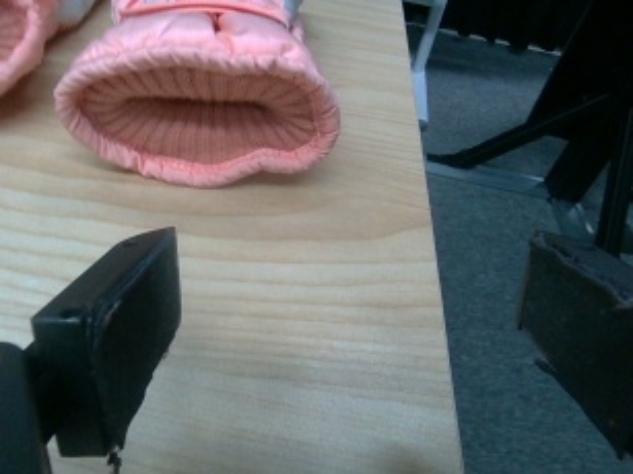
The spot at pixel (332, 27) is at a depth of 31 centimetres.
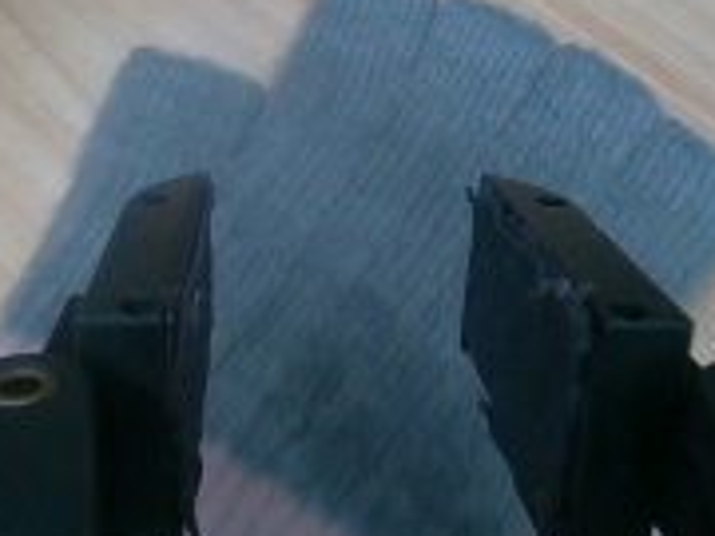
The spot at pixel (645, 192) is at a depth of 16 centimetres.
